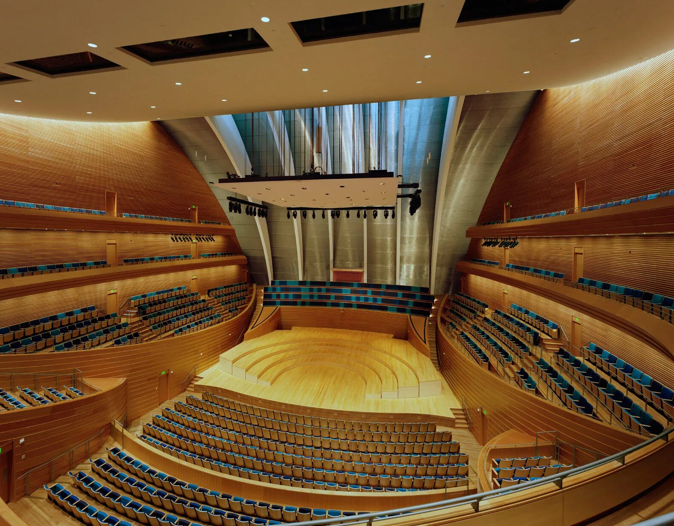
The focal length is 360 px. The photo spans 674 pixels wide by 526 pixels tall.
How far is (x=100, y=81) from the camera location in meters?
6.79

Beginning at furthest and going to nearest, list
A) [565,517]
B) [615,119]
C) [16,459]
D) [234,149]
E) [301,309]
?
1. [301,309]
2. [234,149]
3. [615,119]
4. [16,459]
5. [565,517]

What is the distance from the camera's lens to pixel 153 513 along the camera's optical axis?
6038 mm

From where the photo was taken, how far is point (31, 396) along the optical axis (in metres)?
8.27

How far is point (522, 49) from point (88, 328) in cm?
1376

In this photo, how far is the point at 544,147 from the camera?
471 inches

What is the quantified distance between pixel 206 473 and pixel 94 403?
3622mm

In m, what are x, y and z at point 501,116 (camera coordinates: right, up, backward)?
(6.22, 5.55, -13.40)

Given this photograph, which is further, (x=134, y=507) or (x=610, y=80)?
(x=610, y=80)

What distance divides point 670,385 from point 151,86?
12.0 m

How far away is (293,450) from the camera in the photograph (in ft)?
29.0

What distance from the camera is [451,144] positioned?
1333cm

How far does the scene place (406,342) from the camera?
54.0 ft

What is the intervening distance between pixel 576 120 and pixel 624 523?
35.7 ft

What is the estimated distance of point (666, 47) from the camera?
20.8ft

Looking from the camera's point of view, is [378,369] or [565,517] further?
[378,369]

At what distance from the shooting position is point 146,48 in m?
6.03

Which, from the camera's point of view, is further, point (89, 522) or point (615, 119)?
point (615, 119)

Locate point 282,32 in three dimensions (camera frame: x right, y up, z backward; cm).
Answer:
(-80, 340, -513)

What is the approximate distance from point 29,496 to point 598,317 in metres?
12.8

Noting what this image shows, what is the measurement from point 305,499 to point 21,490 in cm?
584

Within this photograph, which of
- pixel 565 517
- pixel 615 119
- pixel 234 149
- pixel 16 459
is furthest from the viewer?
pixel 234 149

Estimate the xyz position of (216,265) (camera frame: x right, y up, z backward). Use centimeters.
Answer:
(-646, -13, -1904)
